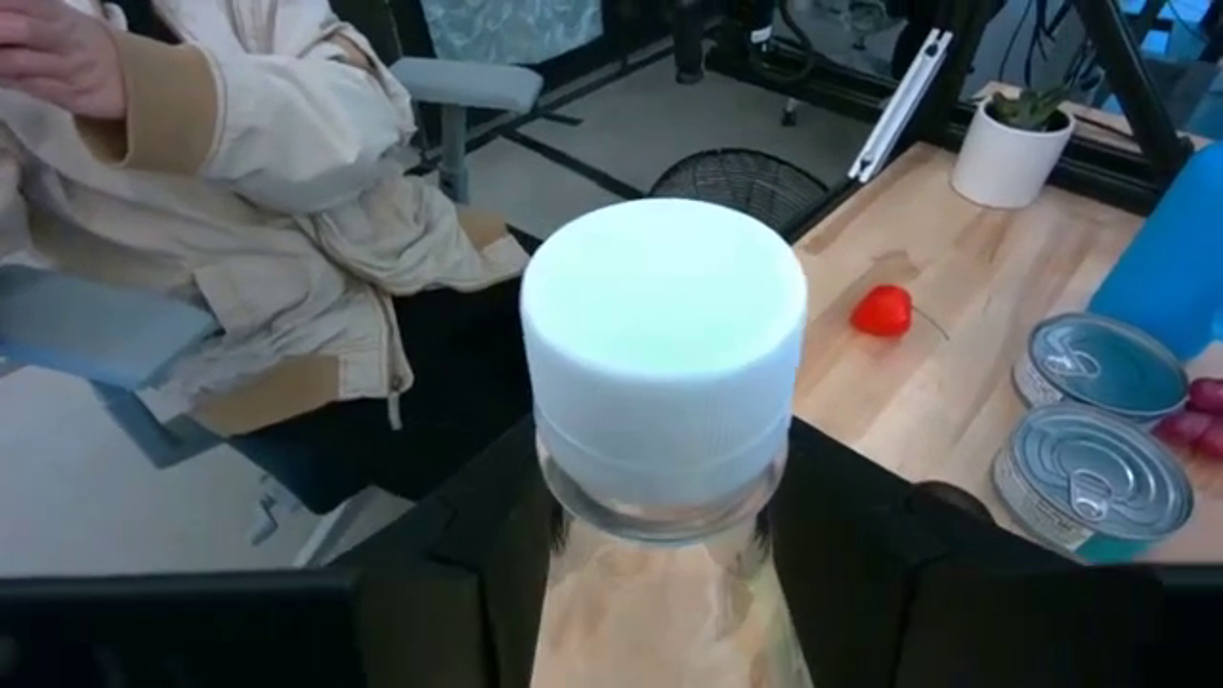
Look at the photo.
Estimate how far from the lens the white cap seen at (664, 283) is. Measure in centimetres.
7.0 cm
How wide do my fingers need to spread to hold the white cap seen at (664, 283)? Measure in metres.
0.030 m
